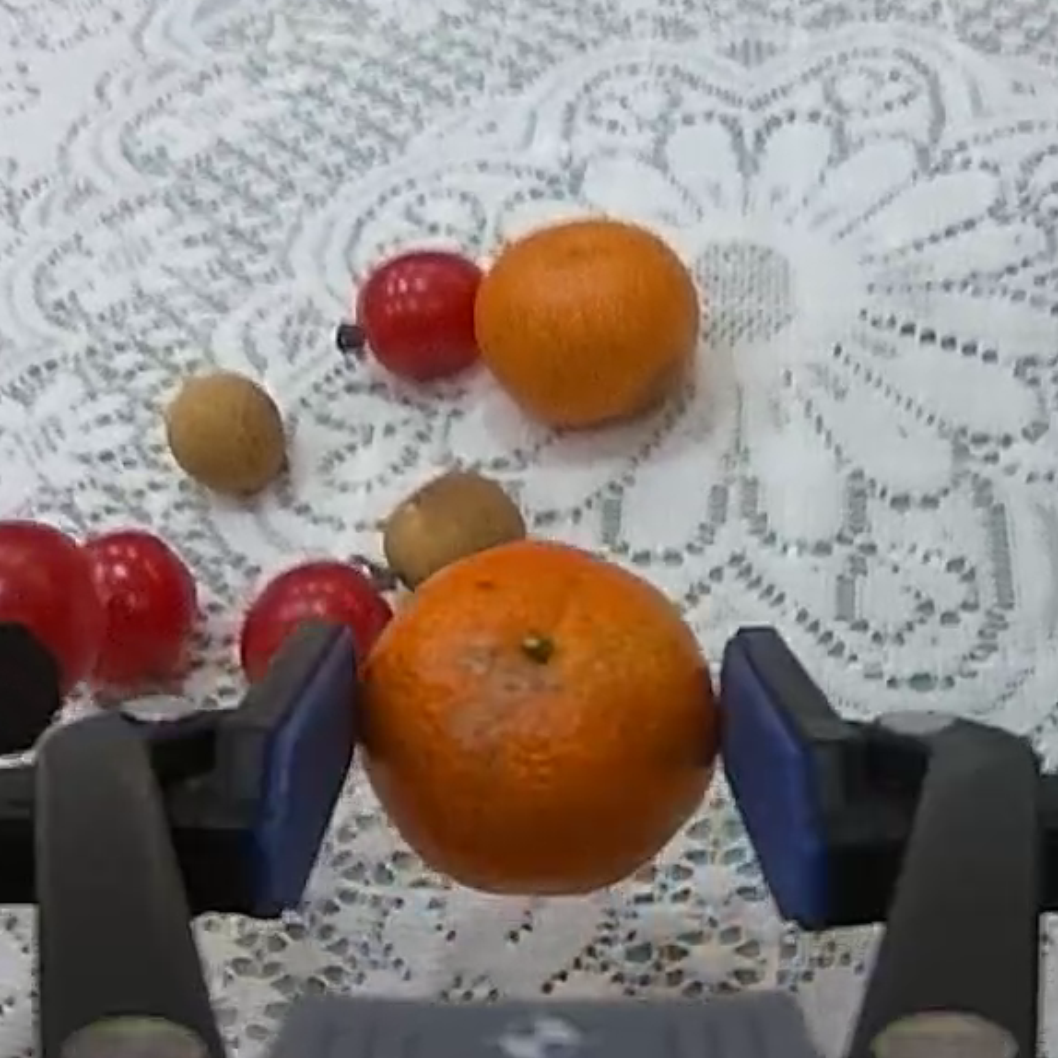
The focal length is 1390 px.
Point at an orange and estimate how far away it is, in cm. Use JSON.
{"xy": [537, 705], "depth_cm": 13.5}
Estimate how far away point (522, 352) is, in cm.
29.3
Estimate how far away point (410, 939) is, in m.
0.222
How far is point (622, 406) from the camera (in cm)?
29.5
